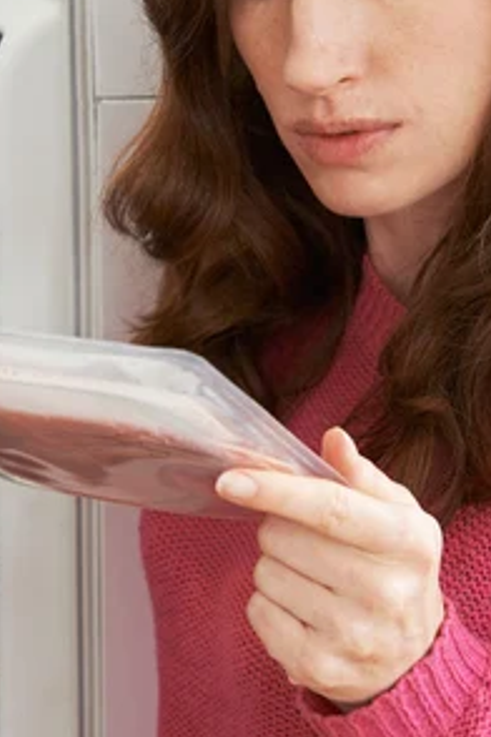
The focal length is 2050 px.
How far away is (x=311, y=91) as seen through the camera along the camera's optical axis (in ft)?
3.49

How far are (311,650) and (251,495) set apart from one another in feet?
0.31

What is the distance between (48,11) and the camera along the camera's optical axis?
4.70ft

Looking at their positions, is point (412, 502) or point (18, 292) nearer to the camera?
point (412, 502)

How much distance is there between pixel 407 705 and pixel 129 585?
515 mm

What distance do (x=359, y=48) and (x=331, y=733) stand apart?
1.15 feet

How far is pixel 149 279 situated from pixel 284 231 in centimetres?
13

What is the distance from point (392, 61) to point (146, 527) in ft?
1.25

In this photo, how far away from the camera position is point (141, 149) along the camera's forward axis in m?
1.29

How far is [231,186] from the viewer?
129 centimetres

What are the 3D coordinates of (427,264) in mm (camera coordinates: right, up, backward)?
(102, 58, -1151)

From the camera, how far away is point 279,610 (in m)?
0.92

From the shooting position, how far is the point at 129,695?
1.43 meters

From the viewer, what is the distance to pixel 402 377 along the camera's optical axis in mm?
1118

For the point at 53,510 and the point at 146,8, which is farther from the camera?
the point at 53,510

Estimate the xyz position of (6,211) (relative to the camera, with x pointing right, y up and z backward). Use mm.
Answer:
(-164, 107, -1405)

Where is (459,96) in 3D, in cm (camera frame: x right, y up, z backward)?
(11, 14, -107)

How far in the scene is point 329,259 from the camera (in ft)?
4.31

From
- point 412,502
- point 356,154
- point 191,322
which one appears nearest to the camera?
point 412,502

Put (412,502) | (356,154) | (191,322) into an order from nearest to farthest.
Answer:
(412,502)
(356,154)
(191,322)

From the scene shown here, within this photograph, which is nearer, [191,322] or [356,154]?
[356,154]

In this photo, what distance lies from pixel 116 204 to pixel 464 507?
1.21 ft

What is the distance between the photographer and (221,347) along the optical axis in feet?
4.32
